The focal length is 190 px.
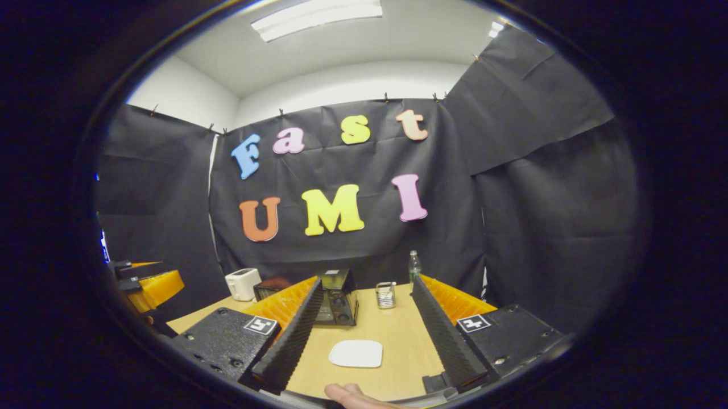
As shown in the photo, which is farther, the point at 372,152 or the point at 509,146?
the point at 372,152

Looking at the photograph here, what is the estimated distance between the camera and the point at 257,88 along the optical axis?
5.542 feet

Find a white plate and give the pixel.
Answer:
(356,353)

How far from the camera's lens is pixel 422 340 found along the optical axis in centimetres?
38.8

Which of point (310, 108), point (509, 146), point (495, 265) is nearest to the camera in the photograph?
point (509, 146)

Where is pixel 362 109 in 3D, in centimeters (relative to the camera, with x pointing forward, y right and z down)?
(121.1, -2.5, -85.5)

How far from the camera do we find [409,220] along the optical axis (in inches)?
41.45

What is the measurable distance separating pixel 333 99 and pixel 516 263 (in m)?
1.849

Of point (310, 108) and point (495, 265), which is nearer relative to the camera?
point (495, 265)

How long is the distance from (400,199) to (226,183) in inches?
51.64

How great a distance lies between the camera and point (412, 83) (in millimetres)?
1510

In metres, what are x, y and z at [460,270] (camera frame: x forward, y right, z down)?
(0.964, 0.589, 0.434)

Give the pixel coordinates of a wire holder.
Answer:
(385, 295)

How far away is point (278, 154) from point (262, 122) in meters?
0.472

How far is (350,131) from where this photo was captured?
1.184 metres

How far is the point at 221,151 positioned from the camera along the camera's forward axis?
1144mm

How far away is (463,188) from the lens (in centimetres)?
103.1

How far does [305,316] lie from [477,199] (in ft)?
3.875

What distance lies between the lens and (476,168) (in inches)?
38.51
